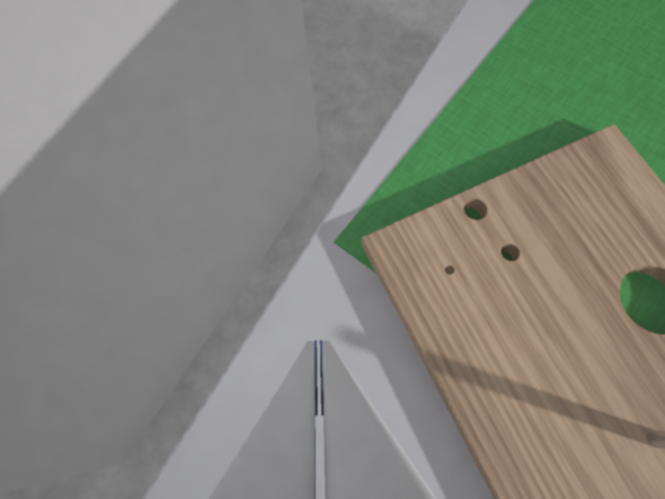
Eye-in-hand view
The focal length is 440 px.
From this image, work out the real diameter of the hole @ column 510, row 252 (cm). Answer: 1.1 centimetres
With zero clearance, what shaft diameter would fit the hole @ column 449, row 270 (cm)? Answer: 0.6 centimetres
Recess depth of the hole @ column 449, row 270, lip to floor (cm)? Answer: 0.5 centimetres
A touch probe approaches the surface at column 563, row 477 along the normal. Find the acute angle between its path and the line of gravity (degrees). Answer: 0°
